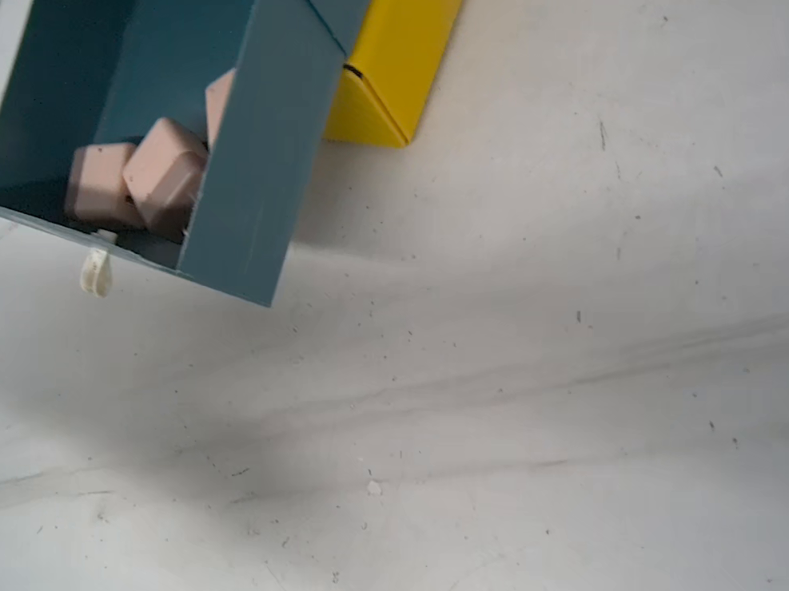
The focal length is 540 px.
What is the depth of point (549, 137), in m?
0.276
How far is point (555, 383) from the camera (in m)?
0.248
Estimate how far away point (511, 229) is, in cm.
27.6
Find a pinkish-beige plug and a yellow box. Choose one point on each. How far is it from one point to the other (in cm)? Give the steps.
Pinkish-beige plug: pixel (163, 172), depth ≈ 26.1 cm
Yellow box: pixel (402, 39), depth ≈ 27.8 cm
Offset across the image ≈ 13.7 cm
Depth offset = 27.8 - 26.1 = 1.7 cm
Distance = sqrt(offset across the image^2 + depth offset^2) = sqrt(13.7^2 + 1.7^2) = 13.8 cm
